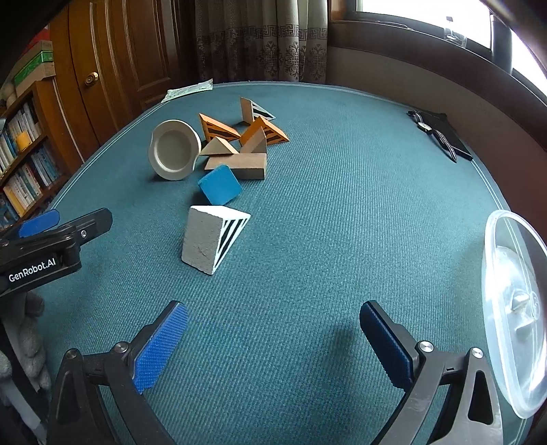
(1) How far back from the lens is pixel (416, 207), in mm?
Solution: 171
(2) I want to know how far pixel (312, 337) is from pixel (309, 352). Give it in mm.
Solution: 9
(3) Give me the range from the camera to pixel (298, 420). Give it in mm.
Solution: 86
(4) Need the camera-distance difference: pixel (107, 169) minus pixel (164, 263). Give it in mm.
Solution: 97
(5) What depth would a depth sensor at the camera report for pixel (356, 271), in mm?
Solution: 138
(6) how about pixel (312, 337), is it farther than 56 millimetres from the camera
Solution: Yes
(7) Pixel (164, 263) and pixel (356, 271): distance, in mm?
Solution: 143
